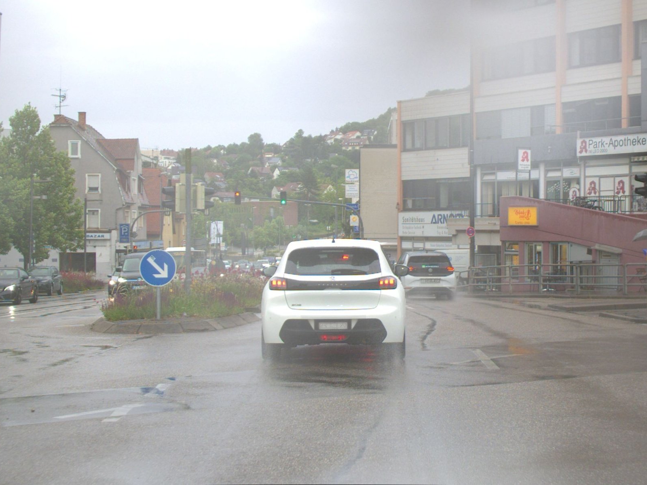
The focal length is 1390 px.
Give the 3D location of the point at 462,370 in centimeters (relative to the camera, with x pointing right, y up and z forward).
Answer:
(153, -141, 1529)

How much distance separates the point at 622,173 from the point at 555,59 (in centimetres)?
1678

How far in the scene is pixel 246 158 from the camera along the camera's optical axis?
22.5 meters

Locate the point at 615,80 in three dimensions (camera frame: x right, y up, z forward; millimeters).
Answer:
(15062, 8294, 71442)

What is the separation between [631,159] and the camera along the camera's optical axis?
6282 centimetres

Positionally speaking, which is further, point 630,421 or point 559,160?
point 559,160

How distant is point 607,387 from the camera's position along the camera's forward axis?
13616mm

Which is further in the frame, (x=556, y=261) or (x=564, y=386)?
(x=556, y=261)

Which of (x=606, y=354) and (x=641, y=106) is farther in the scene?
(x=641, y=106)

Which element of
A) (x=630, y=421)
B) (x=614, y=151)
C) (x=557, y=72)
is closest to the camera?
(x=630, y=421)

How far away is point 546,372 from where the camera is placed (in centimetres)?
1501

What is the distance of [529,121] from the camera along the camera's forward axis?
254 feet

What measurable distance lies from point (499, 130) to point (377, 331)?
65.5 m

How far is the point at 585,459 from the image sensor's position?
367 inches

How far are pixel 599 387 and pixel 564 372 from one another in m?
1.94

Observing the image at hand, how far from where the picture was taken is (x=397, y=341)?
1524 cm

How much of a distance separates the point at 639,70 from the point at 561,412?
2392 inches

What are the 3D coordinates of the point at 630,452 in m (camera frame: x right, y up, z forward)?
(2.11, -1.44, 9.54)

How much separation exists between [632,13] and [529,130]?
383 inches

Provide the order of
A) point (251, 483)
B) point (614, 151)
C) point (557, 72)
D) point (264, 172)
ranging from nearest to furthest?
point (251, 483), point (264, 172), point (614, 151), point (557, 72)

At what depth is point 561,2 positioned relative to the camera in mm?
75888

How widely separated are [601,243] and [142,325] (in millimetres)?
29729

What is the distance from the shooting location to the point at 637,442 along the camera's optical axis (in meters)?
9.88
